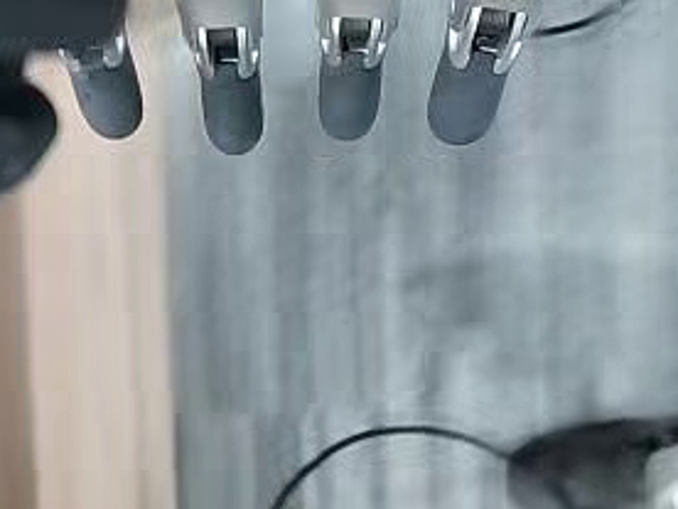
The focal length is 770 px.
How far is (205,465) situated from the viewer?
2.267 feet

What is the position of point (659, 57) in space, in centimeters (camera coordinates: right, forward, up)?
(22.1, 61.6, 13.7)

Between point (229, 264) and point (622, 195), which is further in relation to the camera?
point (229, 264)

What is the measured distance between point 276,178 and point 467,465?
0.940ft

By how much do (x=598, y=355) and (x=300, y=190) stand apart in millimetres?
265

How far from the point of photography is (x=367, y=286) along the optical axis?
26.12 inches

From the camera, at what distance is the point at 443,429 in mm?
642

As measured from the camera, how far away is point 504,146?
64.0 cm

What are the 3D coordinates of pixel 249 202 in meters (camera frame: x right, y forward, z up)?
(-0.080, 0.691, 0.046)

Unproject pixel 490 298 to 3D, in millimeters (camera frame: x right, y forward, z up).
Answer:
(114, 637, -36)

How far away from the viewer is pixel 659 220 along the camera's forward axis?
2.002 ft

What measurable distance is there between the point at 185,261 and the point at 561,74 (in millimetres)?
339

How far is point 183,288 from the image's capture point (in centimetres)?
70.4

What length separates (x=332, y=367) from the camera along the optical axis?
2.190 feet

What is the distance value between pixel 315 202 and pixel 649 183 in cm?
24.6

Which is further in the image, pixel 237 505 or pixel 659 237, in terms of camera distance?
pixel 237 505

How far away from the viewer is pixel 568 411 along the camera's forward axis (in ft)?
2.03

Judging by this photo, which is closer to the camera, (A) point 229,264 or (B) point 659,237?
(B) point 659,237

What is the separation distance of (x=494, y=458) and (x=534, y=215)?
7.49 inches

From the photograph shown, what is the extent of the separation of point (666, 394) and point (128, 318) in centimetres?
41.5

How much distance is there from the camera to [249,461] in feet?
2.24
